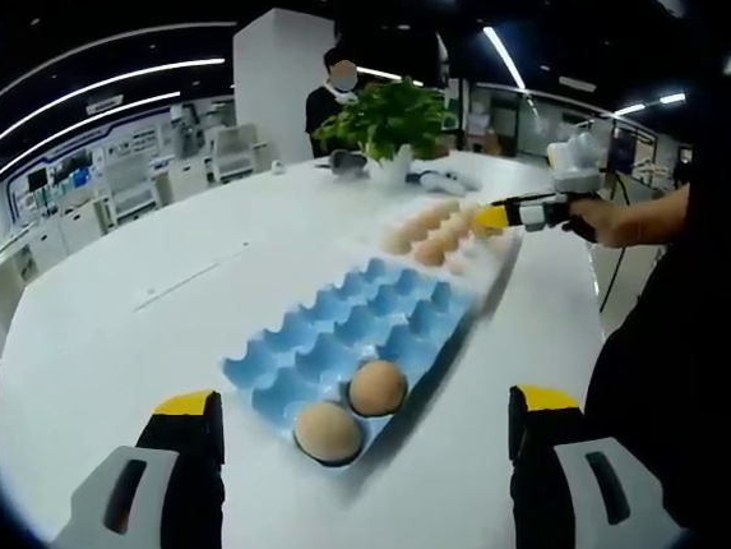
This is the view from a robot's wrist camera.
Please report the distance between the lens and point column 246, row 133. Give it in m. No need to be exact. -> The depth is 2.3 m.
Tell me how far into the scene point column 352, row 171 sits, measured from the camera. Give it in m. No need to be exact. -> It's about 0.9 m away.
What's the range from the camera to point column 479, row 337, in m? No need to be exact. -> 0.3 m from the camera.
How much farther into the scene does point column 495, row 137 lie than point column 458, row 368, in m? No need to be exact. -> 4.8 m, approximately.
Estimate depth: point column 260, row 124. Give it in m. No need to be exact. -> Looks like 2.8 m.
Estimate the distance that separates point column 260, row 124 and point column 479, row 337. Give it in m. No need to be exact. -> approx 3.5 m
